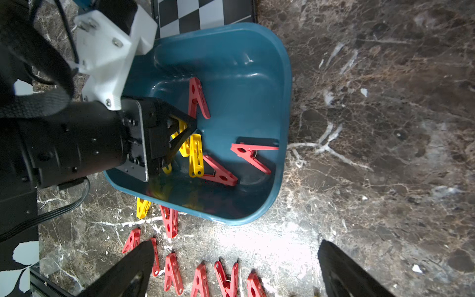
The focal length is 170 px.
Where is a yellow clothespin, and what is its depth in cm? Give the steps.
Location: (197, 167)
Opposite edges: (196, 134), (196, 176)
Apparent size = 176 - 134 = 42 px
True size ≈ 5.4 cm
Distance from the camera = focal length * true size / apparent size = 170 * 5.4 / 42 = 21.9 cm
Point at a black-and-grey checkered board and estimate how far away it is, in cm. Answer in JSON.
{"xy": [180, 16], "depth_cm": 21.3}
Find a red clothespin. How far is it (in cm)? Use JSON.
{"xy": [246, 151], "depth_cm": 19.8}
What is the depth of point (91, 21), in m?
0.124
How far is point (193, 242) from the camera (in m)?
0.252
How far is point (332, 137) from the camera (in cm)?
17.5
